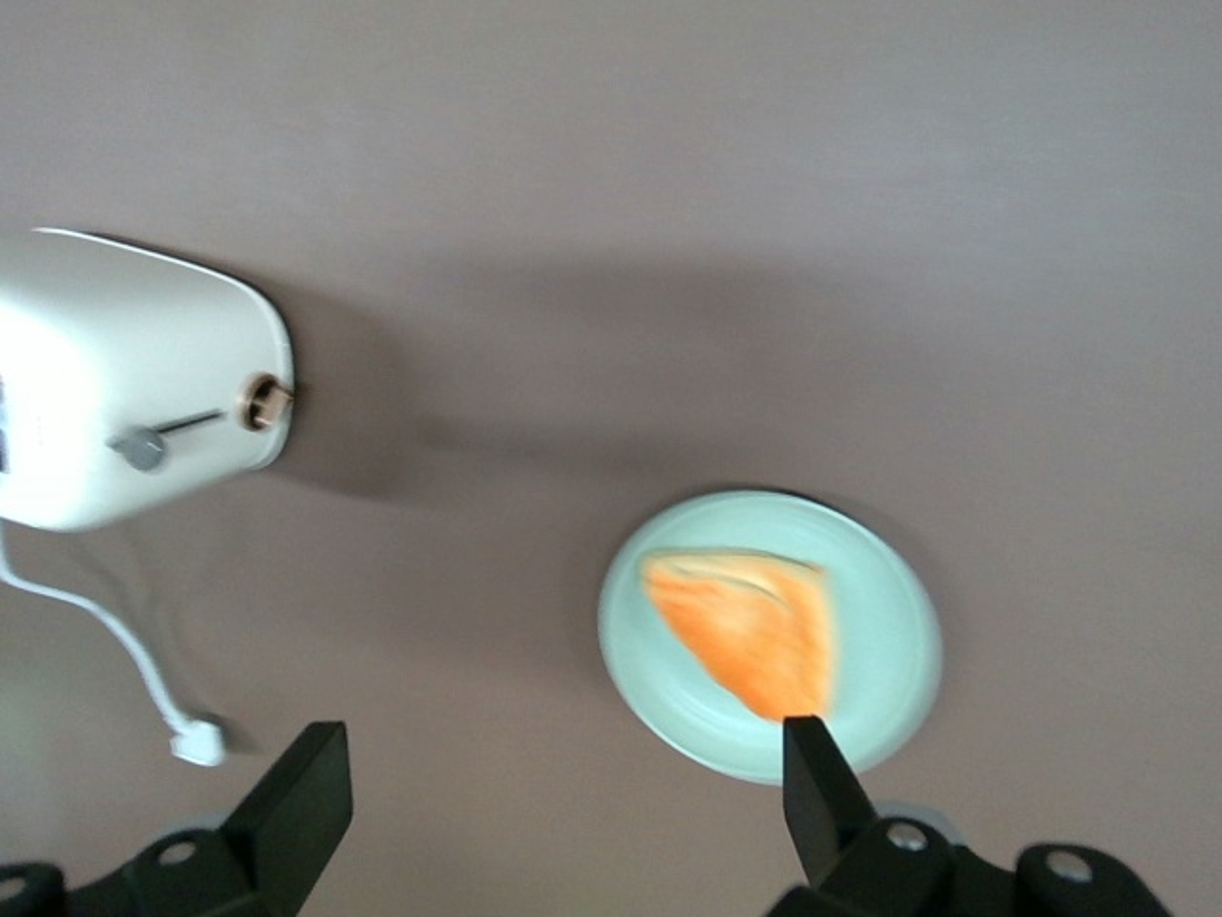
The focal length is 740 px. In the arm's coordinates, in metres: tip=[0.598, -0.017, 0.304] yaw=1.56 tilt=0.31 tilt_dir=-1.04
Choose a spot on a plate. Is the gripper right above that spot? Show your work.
Plate: at (896, 650)
Going straight down, the gripper lands at: (741, 406)
Gap right in the picture ≈ 0.098 m
Gap up in the picture ≈ -0.145 m
Picture right, in the arm's axes = (cos(yaw), sin(yaw)) = (cos(1.56), sin(1.56)) = (0.011, 1.000)
Picture up, in the arm's axes = (-sin(yaw), cos(yaw)) = (-1.000, 0.011)
Move = gap right × picture right + gap up × picture up = 0.098 × (0.011, 1.000) + (-0.145) × (-1.000, 0.011) = (0.146, 0.096) m
Goal = tip + move = (0.598, -0.017) + (0.146, 0.096) = (0.744, 0.079) m
Length of the move = √(0.146² + 0.096²) = 0.175 m
Lined up (within 0.02 m)? 0.175 ≥ 0.02, so no
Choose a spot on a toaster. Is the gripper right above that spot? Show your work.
Toaster: at (115, 383)
Going straight down, the gripper lands at: (741, 406)
Gap right in the picture ≈ -0.300 m
Gap up in the picture ≈ 0.034 m
Picture right, in the arm's axes = (cos(yaw), sin(yaw)) = (cos(1.56), sin(1.56)) = (0.011, 1.000)
Picture up, in the arm's axes = (-sin(yaw), cos(yaw)) = (-1.000, 0.011)
Move = gap right × picture right + gap up × picture up = -0.300 × (0.011, 1.000) + 0.034 × (-1.000, 0.011) = (-0.037, -0.300) m
Goal = tip + move = (0.598, -0.017) + (-0.037, -0.300) = (0.561, -0.317) m
Length of the move = √((-0.037)² + (-0.300)²) = 0.302 m
Lined up (within 0.02 m)? 0.302 ≥ 0.02, so no
